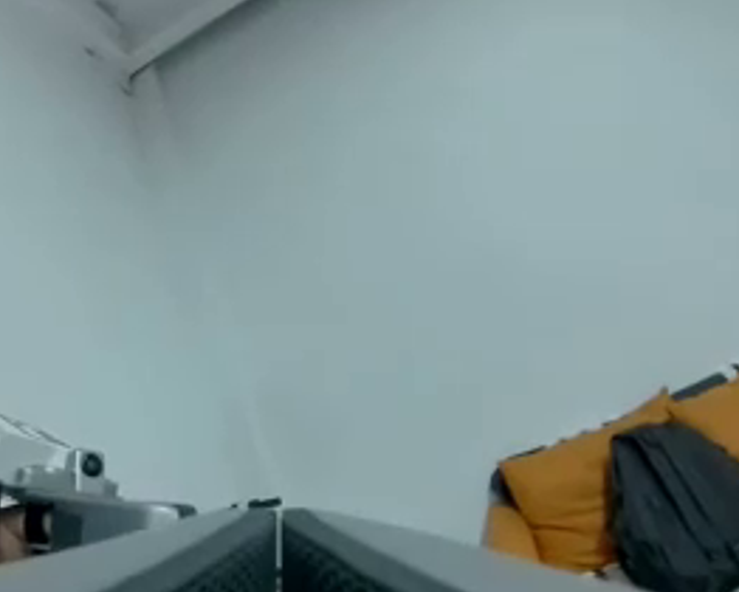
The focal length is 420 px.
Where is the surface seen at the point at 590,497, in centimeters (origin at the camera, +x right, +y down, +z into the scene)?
(60.2, 52.1, 104.8)

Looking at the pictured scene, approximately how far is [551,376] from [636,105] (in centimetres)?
99.9

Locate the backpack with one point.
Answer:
(686, 506)

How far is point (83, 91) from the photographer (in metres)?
1.361

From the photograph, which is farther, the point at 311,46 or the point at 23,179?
the point at 311,46

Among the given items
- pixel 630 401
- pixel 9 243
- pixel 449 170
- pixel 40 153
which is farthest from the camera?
pixel 449 170

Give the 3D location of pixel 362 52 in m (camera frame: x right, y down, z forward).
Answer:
(0.002, -0.991, 1.616)

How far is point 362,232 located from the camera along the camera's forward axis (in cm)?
150.3

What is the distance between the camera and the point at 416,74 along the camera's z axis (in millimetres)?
1563

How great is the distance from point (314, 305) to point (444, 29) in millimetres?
1207

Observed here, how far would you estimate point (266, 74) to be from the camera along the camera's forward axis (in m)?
1.682

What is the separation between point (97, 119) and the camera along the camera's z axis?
139.6 centimetres

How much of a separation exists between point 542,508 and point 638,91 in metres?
1.425

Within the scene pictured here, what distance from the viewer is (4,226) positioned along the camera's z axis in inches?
32.70

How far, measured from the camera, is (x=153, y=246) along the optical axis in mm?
1494

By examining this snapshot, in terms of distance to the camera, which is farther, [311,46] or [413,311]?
[311,46]

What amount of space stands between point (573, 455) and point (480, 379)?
36.1 cm

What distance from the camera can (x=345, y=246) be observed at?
1.503 m
